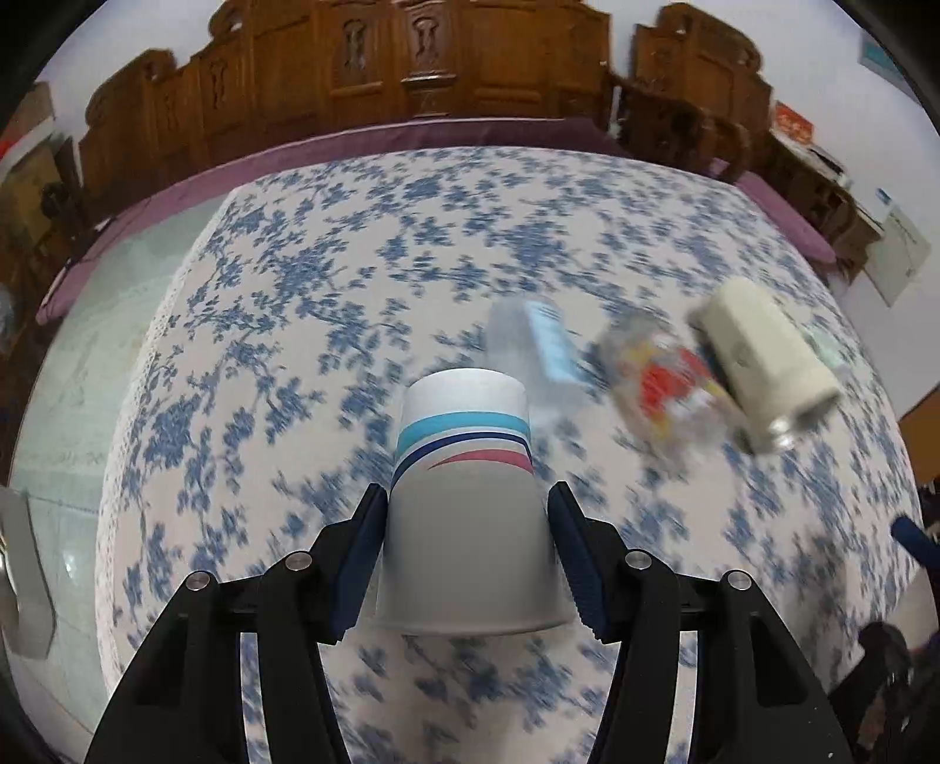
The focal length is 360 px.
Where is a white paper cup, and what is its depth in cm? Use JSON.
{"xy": [465, 506], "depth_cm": 9.9}
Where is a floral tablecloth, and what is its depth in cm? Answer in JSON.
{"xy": [306, 282], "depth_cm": 30.7}
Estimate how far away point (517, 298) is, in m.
0.227
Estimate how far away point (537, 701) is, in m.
0.149
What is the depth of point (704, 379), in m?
0.188
